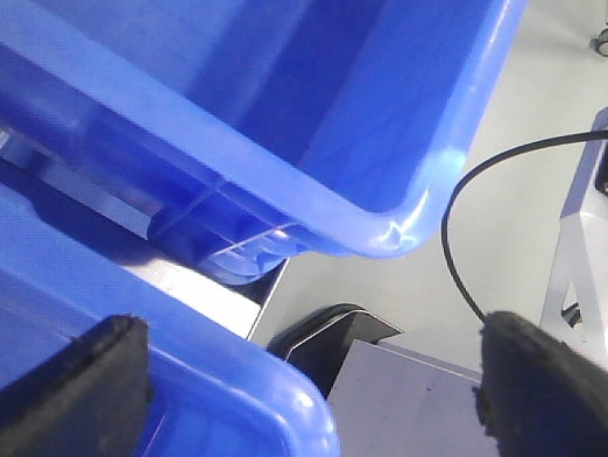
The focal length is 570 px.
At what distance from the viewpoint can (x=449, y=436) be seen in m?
0.725

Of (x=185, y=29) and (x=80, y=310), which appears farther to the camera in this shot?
(x=185, y=29)

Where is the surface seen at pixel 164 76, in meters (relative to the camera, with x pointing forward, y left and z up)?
(0.351, 0.085, 0.093)

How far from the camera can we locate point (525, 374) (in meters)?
0.094

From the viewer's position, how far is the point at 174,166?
0.206 m

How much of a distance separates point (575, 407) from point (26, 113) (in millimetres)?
178

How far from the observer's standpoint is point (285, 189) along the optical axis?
179 mm

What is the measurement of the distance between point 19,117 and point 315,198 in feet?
0.335

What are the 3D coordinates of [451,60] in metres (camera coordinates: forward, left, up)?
(0.235, -0.061, 0.069)

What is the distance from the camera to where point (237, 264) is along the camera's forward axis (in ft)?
1.011

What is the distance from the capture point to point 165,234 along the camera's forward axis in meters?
0.302

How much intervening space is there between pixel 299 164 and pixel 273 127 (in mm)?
31

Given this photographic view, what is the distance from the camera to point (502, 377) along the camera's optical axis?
10.2cm

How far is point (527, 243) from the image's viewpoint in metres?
1.458

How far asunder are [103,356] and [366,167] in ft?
0.591

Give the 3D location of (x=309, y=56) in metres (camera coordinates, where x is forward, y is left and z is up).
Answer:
(0.394, -0.004, 0.119)

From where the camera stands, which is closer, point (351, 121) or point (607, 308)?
point (351, 121)

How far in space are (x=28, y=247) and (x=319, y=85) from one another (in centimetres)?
27.5

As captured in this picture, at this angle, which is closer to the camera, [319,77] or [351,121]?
[351,121]

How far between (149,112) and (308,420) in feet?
0.336

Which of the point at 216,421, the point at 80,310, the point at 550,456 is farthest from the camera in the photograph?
the point at 216,421

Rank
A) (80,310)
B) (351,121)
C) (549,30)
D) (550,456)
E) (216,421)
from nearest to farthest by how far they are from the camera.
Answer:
1. (550,456)
2. (80,310)
3. (216,421)
4. (351,121)
5. (549,30)

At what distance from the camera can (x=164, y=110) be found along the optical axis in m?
0.172
